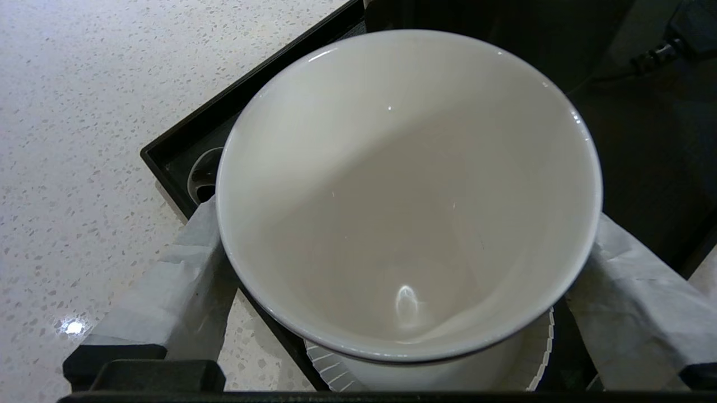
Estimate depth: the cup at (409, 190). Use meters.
That's 0.146 m.

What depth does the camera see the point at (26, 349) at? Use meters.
About 0.208 m.

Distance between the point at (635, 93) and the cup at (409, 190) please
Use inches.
I get 7.1 in.

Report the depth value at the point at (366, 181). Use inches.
That's 5.8 in.

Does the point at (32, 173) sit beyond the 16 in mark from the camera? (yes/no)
no

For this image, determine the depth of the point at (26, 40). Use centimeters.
Maybe 35.7 cm.

